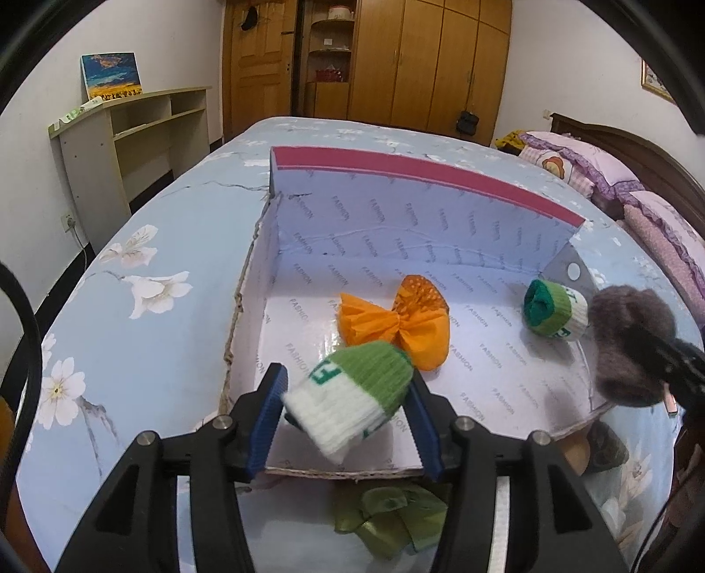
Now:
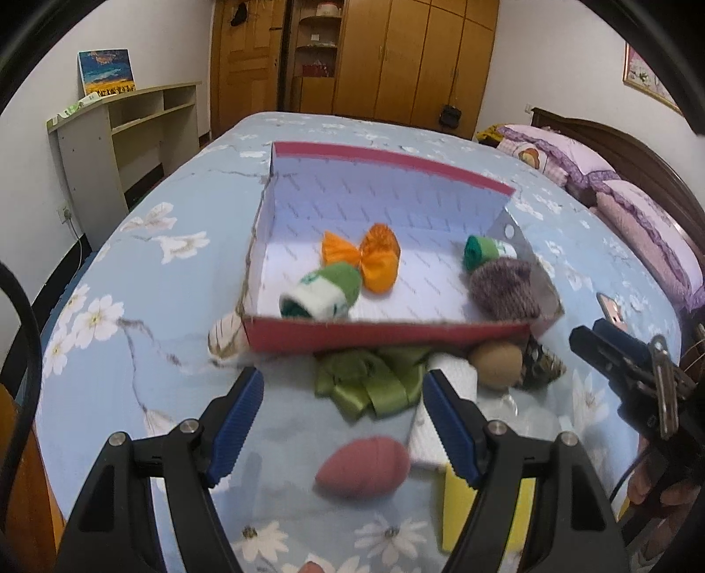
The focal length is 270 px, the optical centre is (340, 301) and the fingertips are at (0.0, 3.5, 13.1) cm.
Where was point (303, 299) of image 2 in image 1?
[314, 425]
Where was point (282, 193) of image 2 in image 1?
[288, 221]
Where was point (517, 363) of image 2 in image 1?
[584, 458]
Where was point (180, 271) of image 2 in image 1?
[151, 332]
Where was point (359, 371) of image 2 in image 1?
[397, 504]
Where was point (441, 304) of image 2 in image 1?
[502, 382]
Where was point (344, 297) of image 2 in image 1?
[381, 410]
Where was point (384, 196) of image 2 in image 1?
[429, 225]
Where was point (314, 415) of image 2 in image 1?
[334, 554]
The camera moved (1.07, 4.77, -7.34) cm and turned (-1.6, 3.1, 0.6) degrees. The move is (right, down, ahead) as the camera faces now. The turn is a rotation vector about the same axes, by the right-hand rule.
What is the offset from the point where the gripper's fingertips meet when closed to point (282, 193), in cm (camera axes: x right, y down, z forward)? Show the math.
In image 1: (288, 221)
Lens distortion: too large to triangulate
Depth by eye ≈ 26.0 cm
Right of the camera ≈ -6.0 cm
Down from the camera ≈ -11.2 cm
Offset = (right, down, depth) - fingertips = (-6.0, -11.2, 26.0) - (0.0, 3.5, 13.1) = (-6.0, -14.7, 12.9) cm
Is that point where the fingertips would close? no
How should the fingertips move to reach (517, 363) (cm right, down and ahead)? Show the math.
In image 1: (584, 458)
Lens distortion: too large to triangulate
Depth by eye ≈ 17.8 cm
Right of the camera ≈ 14.1 cm
Down from the camera ≈ 5.0 cm
Offset = (right, down, depth) - fingertips = (14.1, 5.0, 17.8) - (0.0, 3.5, 13.1) = (14.1, 1.5, 4.7) cm
Is that point where the fingertips would close? no
